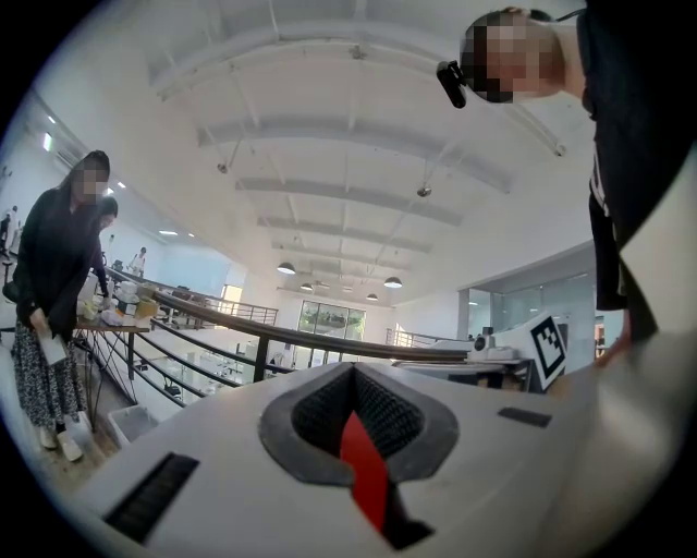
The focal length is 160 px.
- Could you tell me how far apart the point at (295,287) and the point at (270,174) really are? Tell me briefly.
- roughly 4.23 m
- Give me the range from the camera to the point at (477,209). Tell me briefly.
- I'd estimate 2.88 m.
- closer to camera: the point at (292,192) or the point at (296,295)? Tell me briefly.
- Pretty sure it's the point at (292,192).
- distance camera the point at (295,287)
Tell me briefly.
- Looks like 6.34 m.
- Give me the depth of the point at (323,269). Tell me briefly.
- I'd say 6.26 m.
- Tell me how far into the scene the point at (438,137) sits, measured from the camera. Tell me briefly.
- About 1.76 m.
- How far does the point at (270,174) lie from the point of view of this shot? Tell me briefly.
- About 2.99 m.
